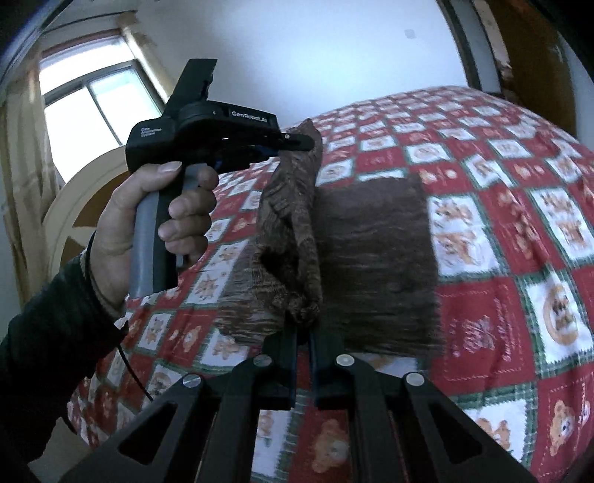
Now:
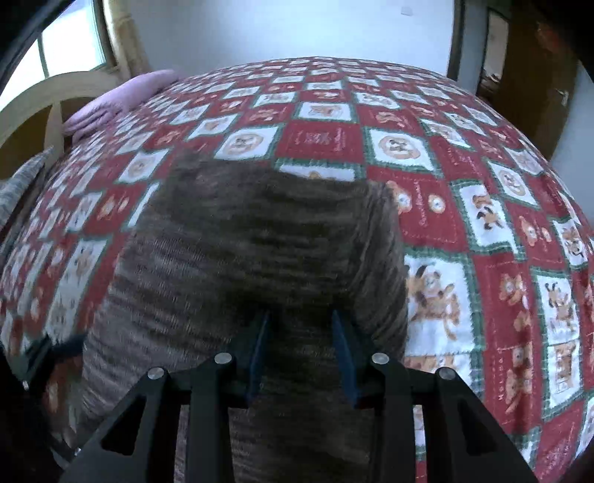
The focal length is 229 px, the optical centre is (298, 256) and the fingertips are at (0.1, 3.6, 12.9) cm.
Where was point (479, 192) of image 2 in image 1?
[477, 160]
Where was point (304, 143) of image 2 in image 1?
[371, 164]
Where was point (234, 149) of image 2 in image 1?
[330, 175]
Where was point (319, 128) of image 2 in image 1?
[376, 154]
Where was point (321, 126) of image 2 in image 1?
[377, 152]
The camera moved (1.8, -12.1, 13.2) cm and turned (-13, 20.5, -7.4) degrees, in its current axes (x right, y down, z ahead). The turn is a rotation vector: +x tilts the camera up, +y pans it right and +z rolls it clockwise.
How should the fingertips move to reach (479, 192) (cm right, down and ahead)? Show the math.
In image 1: (477, 160)
Lens distortion: too large to triangulate
Depth ~ 17.7 cm
Right of the camera ~ 18.8 cm
Down from the camera ~ -6.7 cm
Offset = (right, down, depth) - fingertips = (18.8, -6.7, 17.7) - (0.1, 3.6, 12.9) = (18.7, -10.3, 4.8) cm
Between the fingers? no
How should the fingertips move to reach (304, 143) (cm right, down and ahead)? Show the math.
In image 1: (371, 164)
Lens distortion: too large to triangulate
Depth ~ 23.4 cm
Right of the camera ~ 0.7 cm
Down from the camera ~ -12.6 cm
Offset = (right, down, depth) - fingertips = (0.7, -12.6, 23.4) - (0.1, 3.6, 12.9) = (0.6, -16.2, 10.5) cm
Between the fingers? no
